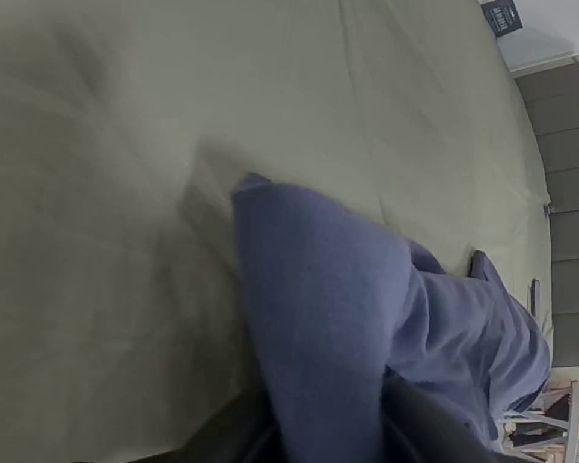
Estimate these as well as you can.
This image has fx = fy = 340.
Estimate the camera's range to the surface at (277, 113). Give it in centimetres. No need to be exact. 13 cm
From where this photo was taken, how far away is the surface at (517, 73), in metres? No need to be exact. 1.11 m
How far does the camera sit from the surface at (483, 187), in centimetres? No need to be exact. 36 cm
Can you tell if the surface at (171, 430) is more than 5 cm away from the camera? yep
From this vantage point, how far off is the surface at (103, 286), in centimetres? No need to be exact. 9 cm
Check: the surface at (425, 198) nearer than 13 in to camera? yep
